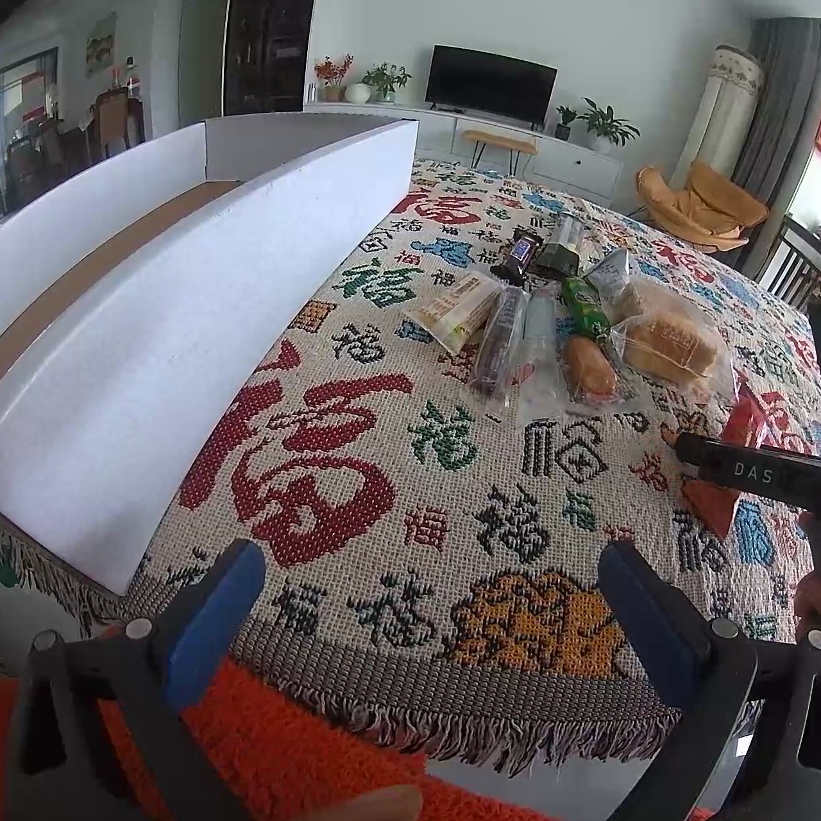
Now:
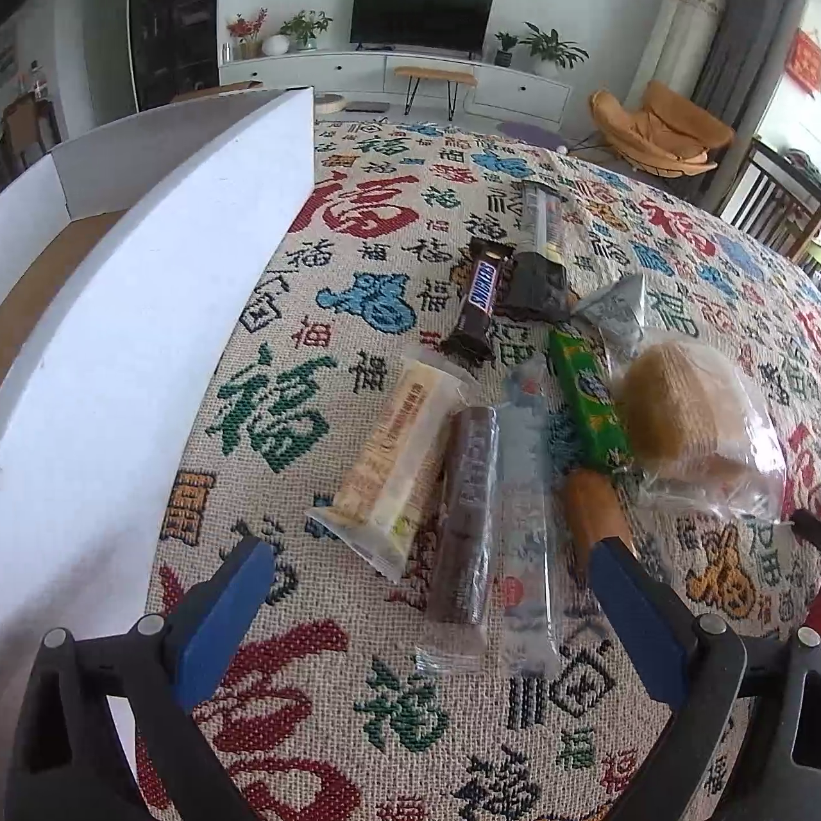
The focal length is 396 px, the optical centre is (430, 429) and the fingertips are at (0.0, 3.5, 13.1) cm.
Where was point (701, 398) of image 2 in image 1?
[662, 310]
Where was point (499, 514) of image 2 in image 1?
[521, 343]
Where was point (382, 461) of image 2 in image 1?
[451, 300]
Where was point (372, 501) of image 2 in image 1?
[443, 313]
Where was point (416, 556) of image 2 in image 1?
[465, 357]
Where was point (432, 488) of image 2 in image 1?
[477, 329]
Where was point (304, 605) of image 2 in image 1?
[386, 366]
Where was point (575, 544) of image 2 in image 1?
[571, 373]
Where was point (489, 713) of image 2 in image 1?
[507, 456]
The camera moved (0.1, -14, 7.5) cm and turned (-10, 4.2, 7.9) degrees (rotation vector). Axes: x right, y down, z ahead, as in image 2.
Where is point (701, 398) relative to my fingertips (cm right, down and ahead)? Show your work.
In image 1: (662, 310)
Lens distortion: too large to triangulate
Depth ≈ 15.6 cm
Right of the camera ≈ 12.9 cm
Down from the camera ≈ -1.5 cm
From the fingertips = (right, down, depth) - fingertips = (12.9, -1.5, 15.6) - (0.0, 3.5, 13.1) = (12.9, -5.0, 2.5) cm
Between the fingers? no
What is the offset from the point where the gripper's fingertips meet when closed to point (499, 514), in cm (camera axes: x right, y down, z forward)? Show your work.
In image 1: (521, 343)
Lens distortion: small
With the camera's turn undone = (521, 343) rotated by (10, -4.2, -7.9) degrees = (477, 258)
Shift in y = 258 - 514 = -256 px
Pixels from centre = 258 - 429 = -171 px
Depth = (focal length × move down - pixels from centre × move ahead) / shift = (396 × (-14) - (-171) × 7.5) / (-256) = (-5544 - (-1282.5)) / (-256) = -4261.5 / (-256) = 16.6 cm
Right of the camera = (x - centre x) × depth / focal length = (499 - 430) × 16.6 / 396 = 2.9 cm
Down from the camera = (y - centre y) × depth / focal length = (514 - 429) × 16.6 / 396 = 3.6 cm
From the fingertips = (right, down, depth) - fingertips = (2.9, 3.6, 16.6) - (0.0, 3.5, 13.1) = (2.9, 0.1, 3.5) cm
Between the fingers? no
